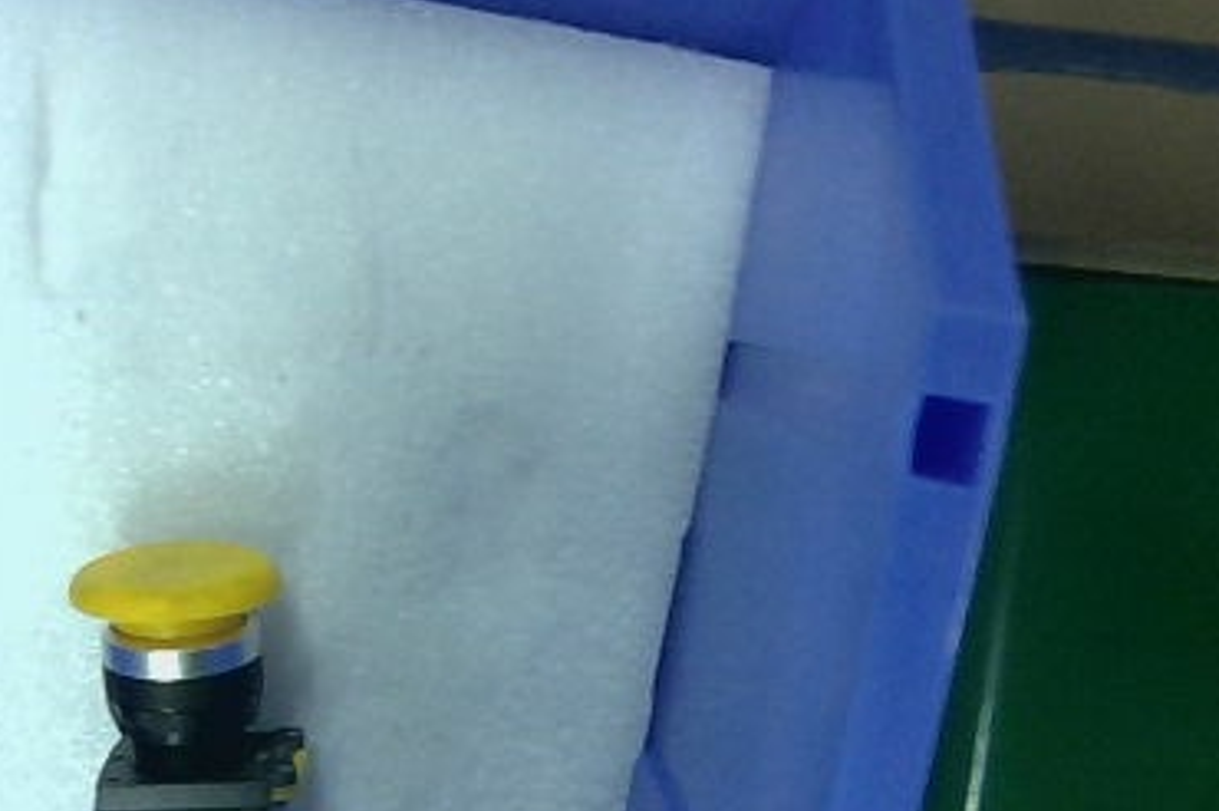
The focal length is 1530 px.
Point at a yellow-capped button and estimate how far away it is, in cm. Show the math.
Position in the image: (159, 588)
Edges: (70, 591), (278, 591)
Size in the image = 278 − 70 = 208 px
Physical size ≈ 3.7 cm
Depth = focal length × physical size ÷ size in the image = 1530 × 3.7 ÷ 208 = 27.2 cm
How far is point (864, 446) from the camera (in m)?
0.200
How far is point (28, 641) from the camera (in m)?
0.302
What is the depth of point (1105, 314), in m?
0.250
